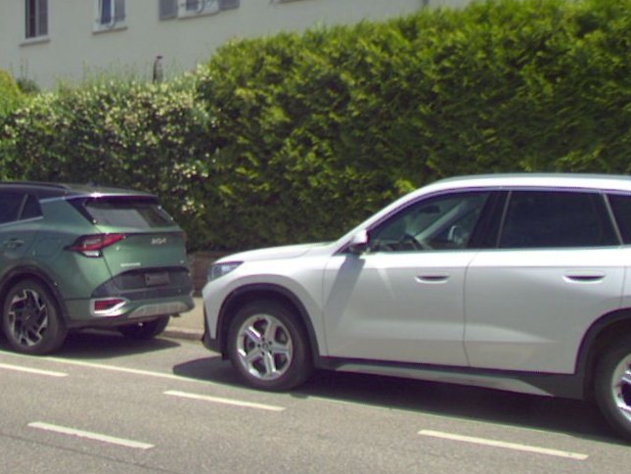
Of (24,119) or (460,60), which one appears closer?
(460,60)

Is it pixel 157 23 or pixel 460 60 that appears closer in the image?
pixel 460 60

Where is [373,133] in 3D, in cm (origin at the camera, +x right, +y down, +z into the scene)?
(61, -114, 1143)

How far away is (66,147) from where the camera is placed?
43.5 feet

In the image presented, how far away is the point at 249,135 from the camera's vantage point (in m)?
12.3

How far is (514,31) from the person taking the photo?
1067 cm

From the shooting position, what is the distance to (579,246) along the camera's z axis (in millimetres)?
6756

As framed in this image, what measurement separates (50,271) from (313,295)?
2.76 meters

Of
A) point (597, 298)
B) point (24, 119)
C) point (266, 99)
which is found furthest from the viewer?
point (24, 119)

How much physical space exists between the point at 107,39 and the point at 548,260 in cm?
1936

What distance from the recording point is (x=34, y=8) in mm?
25732

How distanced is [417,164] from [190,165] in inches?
111

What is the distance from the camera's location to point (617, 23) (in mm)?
10332

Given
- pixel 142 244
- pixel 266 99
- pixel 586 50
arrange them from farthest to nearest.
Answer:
pixel 266 99 > pixel 586 50 > pixel 142 244

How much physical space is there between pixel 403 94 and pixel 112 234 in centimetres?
399

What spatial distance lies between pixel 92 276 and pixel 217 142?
14.3 ft

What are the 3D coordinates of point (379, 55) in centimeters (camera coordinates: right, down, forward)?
(69, -200, 1140)

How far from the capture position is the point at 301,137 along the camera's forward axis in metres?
11.9

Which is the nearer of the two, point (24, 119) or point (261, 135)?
point (261, 135)

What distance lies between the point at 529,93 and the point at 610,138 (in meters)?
0.86

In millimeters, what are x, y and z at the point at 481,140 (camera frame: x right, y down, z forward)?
(1677, -997, 10886)

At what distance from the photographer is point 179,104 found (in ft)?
40.0

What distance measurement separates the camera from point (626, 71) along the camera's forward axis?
10.3 meters
